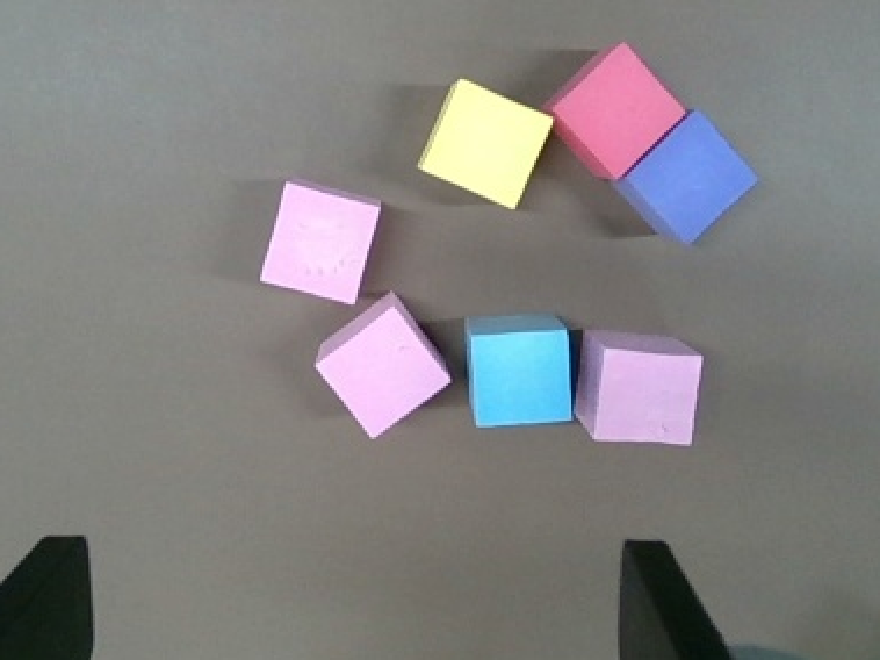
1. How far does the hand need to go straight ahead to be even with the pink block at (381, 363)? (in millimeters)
Approx. 395mm.
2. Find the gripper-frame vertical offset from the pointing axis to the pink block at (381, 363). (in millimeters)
It's 42mm down.
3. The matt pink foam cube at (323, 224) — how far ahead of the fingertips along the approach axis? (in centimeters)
About 39.1cm.
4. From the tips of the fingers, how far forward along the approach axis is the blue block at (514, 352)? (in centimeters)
About 39.9cm, forward only.
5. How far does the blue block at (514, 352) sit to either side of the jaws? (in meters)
For the blue block at (514, 352): 0.074m right.
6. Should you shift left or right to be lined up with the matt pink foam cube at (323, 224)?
Left, no doubt.
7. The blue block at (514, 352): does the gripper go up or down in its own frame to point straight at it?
Go down.
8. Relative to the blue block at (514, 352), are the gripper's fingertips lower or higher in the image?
The gripper's fingertips are lower in the image.
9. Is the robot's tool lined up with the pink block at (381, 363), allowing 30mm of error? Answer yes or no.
No
